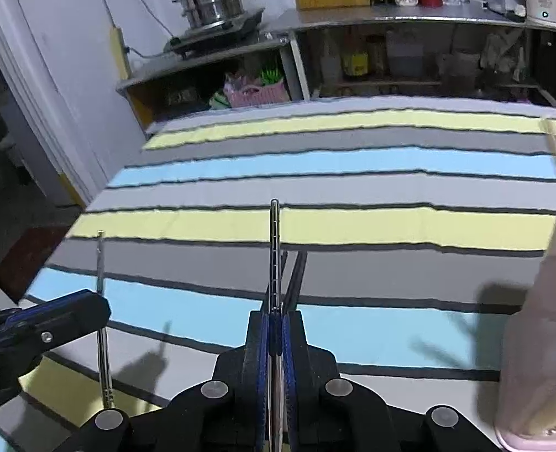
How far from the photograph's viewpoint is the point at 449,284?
227mm

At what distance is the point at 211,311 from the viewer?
10.41 inches

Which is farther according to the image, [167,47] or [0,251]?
[0,251]

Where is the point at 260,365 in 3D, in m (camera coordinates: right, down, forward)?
(-0.005, 0.038, 0.087)

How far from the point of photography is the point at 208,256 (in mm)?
312

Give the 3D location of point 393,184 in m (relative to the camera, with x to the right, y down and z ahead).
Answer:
(0.115, -0.042, 0.323)

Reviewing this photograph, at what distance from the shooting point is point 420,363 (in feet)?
0.63

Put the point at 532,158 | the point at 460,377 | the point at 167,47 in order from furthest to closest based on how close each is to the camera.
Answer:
the point at 167,47 > the point at 532,158 > the point at 460,377

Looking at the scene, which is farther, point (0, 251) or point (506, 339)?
point (0, 251)

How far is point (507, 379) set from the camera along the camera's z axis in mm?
160

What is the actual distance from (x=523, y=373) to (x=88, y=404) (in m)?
0.31

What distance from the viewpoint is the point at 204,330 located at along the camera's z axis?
25.3 cm

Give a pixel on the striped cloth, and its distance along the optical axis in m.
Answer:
(329, 192), 0.338 m

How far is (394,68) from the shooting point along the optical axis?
4.218 feet

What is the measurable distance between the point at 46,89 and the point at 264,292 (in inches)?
47.69

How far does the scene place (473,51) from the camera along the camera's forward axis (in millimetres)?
1150

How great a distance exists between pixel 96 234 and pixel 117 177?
0.447ft

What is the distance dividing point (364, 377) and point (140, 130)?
147.2cm
